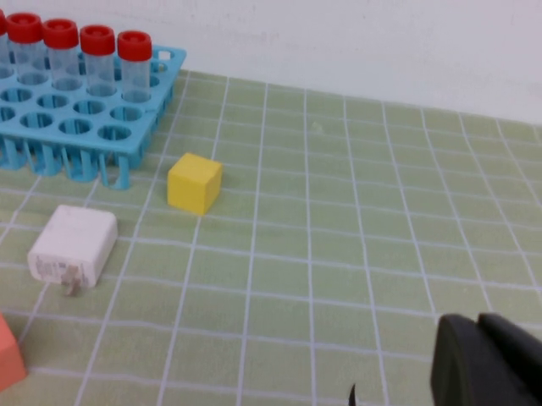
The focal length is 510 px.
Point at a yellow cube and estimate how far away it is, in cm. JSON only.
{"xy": [193, 182], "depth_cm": 42.6}
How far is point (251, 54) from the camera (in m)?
0.624
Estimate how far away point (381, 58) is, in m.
0.616
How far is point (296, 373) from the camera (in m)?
0.342
